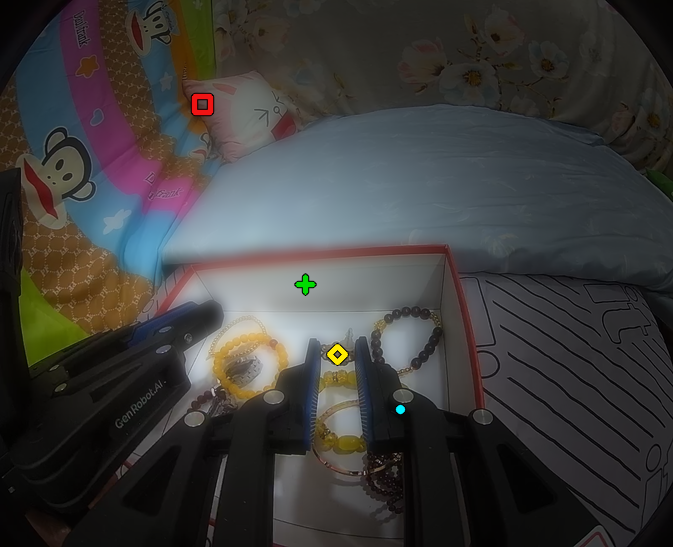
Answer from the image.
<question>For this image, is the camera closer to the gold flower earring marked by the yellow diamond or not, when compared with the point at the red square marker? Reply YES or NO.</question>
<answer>YES</answer>
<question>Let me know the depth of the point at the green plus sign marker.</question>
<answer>212 mm</answer>
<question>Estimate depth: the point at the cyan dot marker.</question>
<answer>71 mm</answer>
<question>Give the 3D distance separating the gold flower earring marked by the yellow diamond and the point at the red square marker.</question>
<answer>862 mm</answer>
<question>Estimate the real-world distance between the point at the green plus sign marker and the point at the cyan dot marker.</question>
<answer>153 mm</answer>
